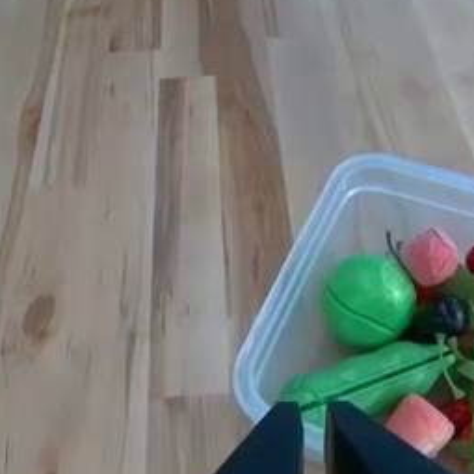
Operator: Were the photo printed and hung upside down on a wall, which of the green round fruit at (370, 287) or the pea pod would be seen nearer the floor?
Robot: the green round fruit
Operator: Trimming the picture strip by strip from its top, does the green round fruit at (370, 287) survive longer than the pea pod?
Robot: no
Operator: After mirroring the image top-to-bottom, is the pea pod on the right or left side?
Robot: right
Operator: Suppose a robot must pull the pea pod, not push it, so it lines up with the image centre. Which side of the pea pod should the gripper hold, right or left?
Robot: left
